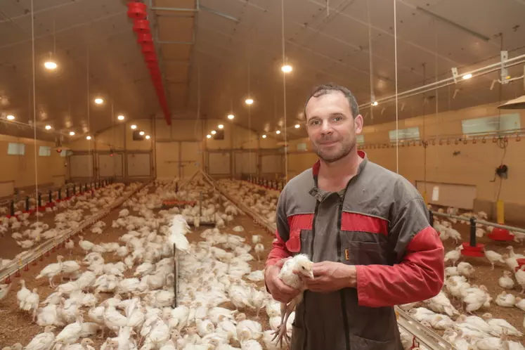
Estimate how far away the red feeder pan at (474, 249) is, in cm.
491.8
